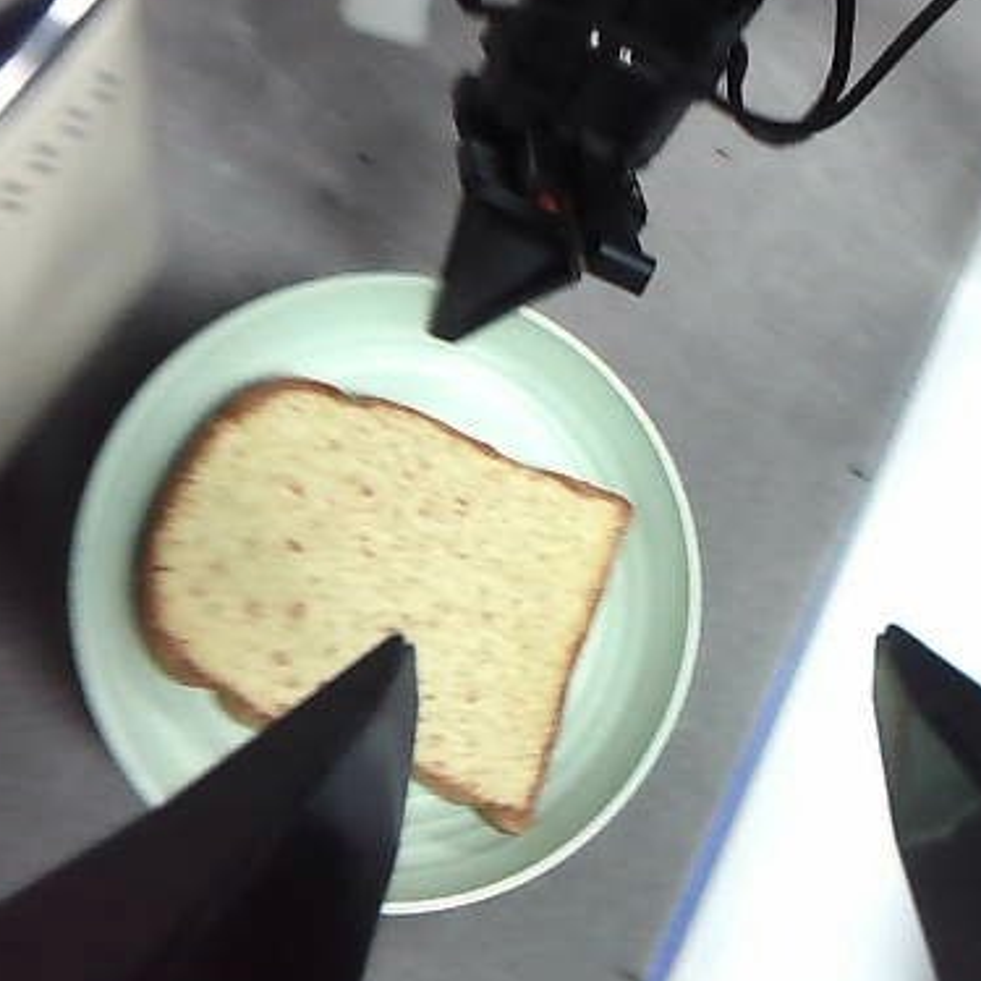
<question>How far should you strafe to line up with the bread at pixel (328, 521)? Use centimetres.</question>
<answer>11.3 to the left</answer>
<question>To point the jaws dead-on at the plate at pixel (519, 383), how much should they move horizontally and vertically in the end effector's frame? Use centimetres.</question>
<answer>5.3 to the left, 9.9 down</answer>
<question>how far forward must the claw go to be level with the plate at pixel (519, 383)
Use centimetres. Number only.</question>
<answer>34.4</answer>
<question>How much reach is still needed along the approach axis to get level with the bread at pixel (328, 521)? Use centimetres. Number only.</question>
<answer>26.9</answer>
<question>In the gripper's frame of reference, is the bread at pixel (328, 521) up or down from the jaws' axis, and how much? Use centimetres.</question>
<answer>12.3 down</answer>
